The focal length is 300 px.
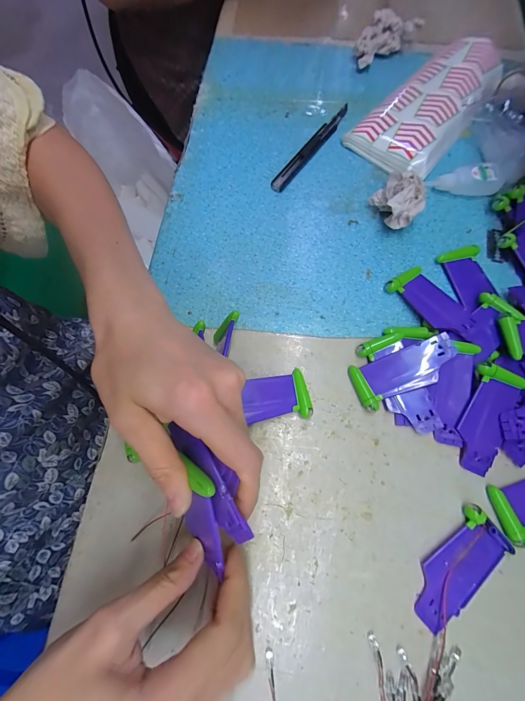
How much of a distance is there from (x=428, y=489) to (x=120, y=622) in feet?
0.766

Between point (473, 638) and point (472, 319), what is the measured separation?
24.7 cm

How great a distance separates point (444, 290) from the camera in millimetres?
300

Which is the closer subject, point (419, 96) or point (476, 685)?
point (476, 685)

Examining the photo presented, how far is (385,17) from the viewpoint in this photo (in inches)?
15.05

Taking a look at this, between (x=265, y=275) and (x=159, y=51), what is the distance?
1.603ft

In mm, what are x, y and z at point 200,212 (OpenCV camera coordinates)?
(-69, -152, 329)

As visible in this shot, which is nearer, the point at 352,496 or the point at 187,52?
the point at 352,496

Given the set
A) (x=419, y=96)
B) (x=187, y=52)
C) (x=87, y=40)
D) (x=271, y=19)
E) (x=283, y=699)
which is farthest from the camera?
(x=87, y=40)

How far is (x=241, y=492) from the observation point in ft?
0.504

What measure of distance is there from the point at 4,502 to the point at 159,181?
63.1 centimetres

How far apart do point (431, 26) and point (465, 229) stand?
12.11 inches

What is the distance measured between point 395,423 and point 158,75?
666 mm

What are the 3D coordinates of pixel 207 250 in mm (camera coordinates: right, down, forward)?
(-58, -106, 314)

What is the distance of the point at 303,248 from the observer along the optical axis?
31.6 cm

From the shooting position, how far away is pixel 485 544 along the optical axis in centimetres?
23.0

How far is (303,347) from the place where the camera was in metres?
0.286

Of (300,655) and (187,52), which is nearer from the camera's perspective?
(300,655)

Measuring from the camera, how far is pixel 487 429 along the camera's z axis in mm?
249

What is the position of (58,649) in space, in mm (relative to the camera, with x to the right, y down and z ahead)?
(-100, 145, 145)

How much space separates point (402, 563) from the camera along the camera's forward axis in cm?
23.1

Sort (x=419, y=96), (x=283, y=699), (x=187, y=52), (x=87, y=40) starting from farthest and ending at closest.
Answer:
(x=87, y=40)
(x=187, y=52)
(x=419, y=96)
(x=283, y=699)

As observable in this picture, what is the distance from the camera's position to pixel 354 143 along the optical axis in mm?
350
